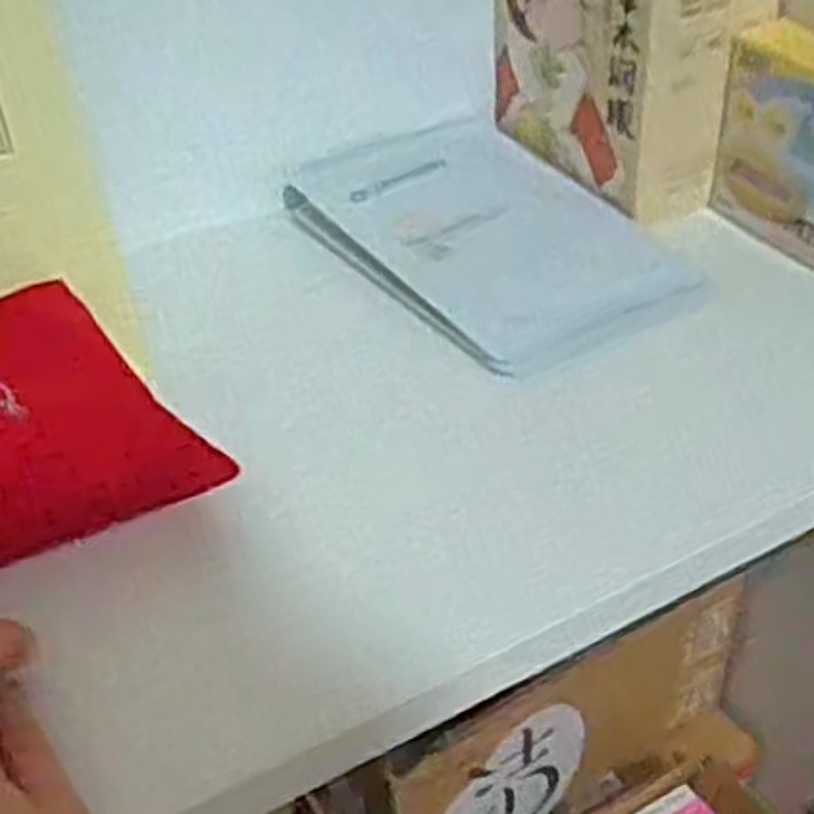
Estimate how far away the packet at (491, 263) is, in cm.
50.5
